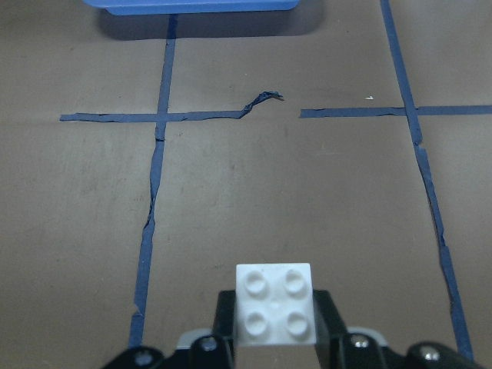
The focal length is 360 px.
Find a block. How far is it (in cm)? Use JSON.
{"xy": [274, 292], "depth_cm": 14.6}
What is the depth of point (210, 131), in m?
0.338
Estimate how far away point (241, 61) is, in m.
0.374
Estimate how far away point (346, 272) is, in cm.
27.7
